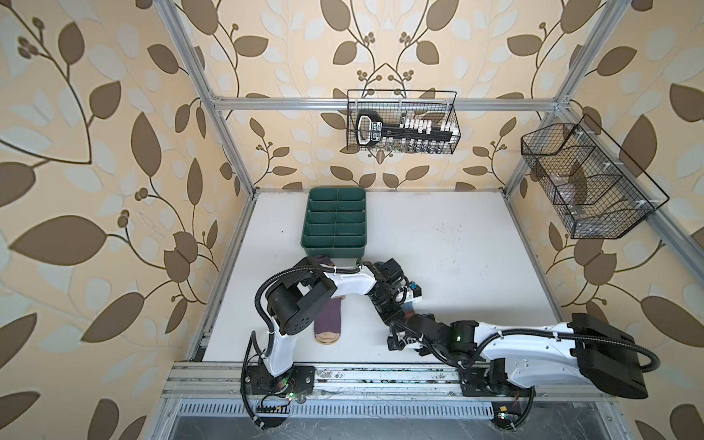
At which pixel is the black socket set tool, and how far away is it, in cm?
(371, 130), 85.2 cm
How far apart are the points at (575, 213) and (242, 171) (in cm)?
119.0
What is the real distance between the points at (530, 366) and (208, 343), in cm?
87.1
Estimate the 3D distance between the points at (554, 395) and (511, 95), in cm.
92.0
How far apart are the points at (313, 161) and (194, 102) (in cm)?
45.0
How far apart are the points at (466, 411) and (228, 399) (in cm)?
63.5
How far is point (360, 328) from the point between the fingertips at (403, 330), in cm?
13.2
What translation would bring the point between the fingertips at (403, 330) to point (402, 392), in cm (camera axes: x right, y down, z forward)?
-1.7, 13.2, -9.1
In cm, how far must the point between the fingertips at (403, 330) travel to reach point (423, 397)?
17.6
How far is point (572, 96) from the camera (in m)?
0.889
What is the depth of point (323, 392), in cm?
73.2
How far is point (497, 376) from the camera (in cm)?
65.0
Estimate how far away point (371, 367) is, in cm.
77.9
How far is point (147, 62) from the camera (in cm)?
70.0
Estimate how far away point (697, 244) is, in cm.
55.0
